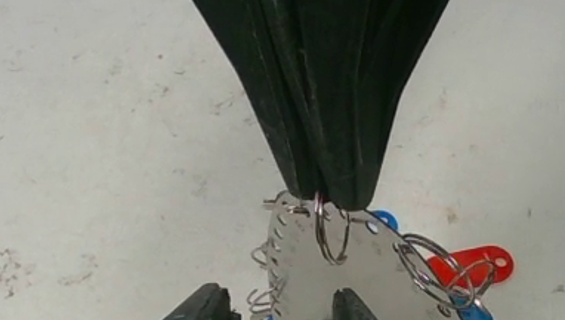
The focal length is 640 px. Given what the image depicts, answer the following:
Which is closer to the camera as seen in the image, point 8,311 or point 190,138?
point 8,311

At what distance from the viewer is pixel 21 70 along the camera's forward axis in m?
0.525

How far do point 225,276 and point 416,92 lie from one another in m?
0.178

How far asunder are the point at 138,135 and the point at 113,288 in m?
0.123

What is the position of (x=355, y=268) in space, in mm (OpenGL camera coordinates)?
(17, -26, -150)

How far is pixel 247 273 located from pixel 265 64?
24.7cm

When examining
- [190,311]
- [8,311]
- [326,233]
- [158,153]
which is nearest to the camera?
[190,311]

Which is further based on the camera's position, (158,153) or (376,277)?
(158,153)

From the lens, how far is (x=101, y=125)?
463 millimetres

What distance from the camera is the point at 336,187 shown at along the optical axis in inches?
5.47

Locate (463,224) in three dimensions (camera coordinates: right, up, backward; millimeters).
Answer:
(101, -36, -351)

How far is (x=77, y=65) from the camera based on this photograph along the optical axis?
1.693ft

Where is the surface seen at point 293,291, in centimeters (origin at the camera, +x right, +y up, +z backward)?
(0.3, -3.2, -15.6)

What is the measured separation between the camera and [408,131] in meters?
0.406

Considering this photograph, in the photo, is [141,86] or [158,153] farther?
[141,86]

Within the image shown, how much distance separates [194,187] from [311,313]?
0.257 m

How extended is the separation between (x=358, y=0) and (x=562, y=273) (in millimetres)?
265

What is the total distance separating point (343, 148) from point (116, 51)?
0.423 metres

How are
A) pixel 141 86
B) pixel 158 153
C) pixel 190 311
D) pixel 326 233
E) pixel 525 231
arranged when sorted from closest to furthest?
pixel 190 311 < pixel 326 233 < pixel 525 231 < pixel 158 153 < pixel 141 86

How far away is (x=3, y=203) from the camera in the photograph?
42.6cm

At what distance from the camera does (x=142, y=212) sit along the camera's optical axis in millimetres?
399

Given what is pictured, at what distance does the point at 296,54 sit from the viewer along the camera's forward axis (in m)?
0.119

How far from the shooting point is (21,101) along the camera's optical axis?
49.7cm
